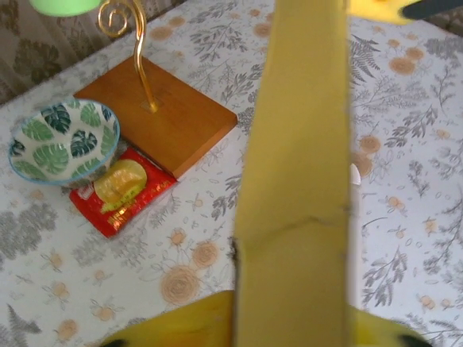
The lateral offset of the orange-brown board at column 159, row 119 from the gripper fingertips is 13cm left.
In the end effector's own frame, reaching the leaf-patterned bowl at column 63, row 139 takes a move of 25cm left, 4cm down and 32cm forward.
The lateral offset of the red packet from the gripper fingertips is 17cm left.
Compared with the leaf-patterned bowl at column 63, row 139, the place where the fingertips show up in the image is lower.
